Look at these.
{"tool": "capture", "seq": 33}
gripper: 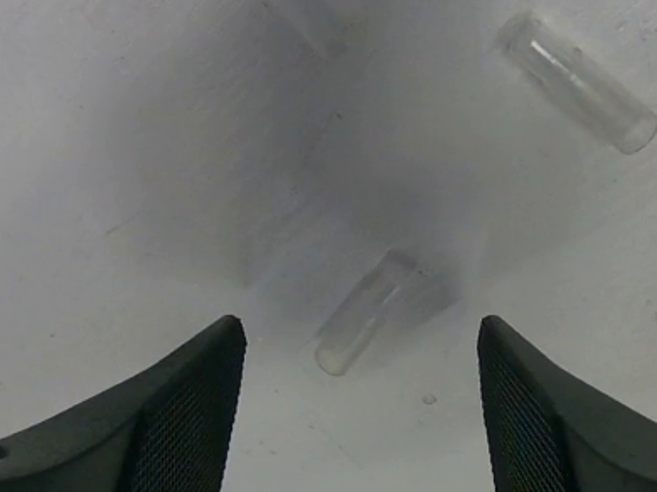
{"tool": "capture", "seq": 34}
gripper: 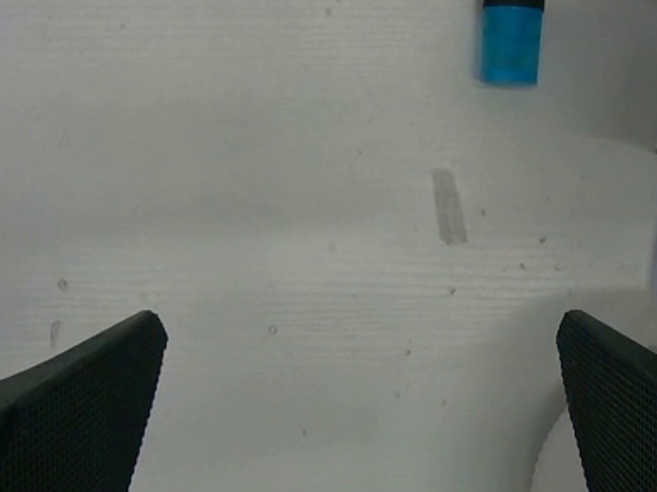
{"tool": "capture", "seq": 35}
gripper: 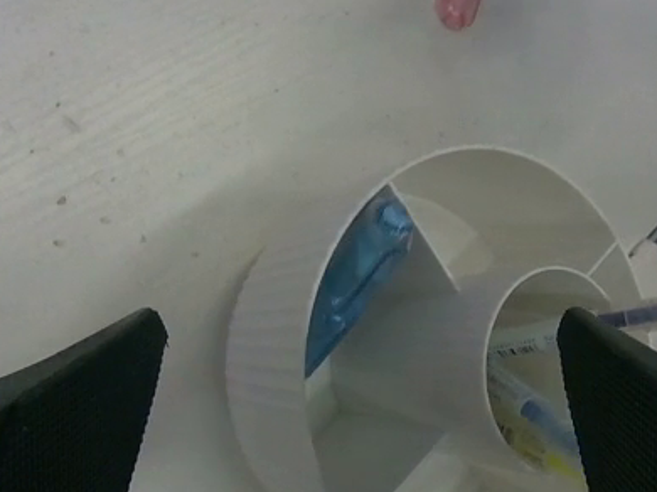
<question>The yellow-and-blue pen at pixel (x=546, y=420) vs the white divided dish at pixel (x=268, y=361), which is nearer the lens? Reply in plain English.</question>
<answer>Comparing how far the yellow-and-blue pen at pixel (x=546, y=420) and the white divided dish at pixel (x=268, y=361) are from the camera, the nearer is the yellow-and-blue pen.</answer>
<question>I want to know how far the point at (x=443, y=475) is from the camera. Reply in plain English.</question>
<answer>From the viewpoint of this photo, the point at (x=443, y=475) is 26.3 cm away.</answer>
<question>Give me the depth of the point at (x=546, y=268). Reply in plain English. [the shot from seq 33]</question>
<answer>The distance between the lens and the point at (x=546, y=268) is 15.5 cm.</answer>
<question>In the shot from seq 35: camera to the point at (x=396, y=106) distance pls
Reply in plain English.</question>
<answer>Along the camera's viewing axis, the point at (x=396, y=106) is 31.9 cm out.</answer>
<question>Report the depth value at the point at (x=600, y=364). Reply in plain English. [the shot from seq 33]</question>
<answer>The point at (x=600, y=364) appears at a camera distance of 17.4 cm.</answer>
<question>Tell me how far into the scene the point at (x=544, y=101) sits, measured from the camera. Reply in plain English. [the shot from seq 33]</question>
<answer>From the look of it, the point at (x=544, y=101) is 12.9 cm from the camera.</answer>
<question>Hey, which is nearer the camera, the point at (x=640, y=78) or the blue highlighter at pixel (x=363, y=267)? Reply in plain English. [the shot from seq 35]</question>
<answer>Of the point at (x=640, y=78) and the blue highlighter at pixel (x=363, y=267), nearest the camera position is the blue highlighter at pixel (x=363, y=267).</answer>
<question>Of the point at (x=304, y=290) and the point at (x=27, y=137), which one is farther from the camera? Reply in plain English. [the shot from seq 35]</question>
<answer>Comparing how far the point at (x=27, y=137) and the point at (x=304, y=290) are from the camera, the farther is the point at (x=27, y=137).</answer>
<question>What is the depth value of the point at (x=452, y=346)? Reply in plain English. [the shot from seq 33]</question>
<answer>Seen from the camera, the point at (x=452, y=346) lies at a depth of 17.2 cm.</answer>
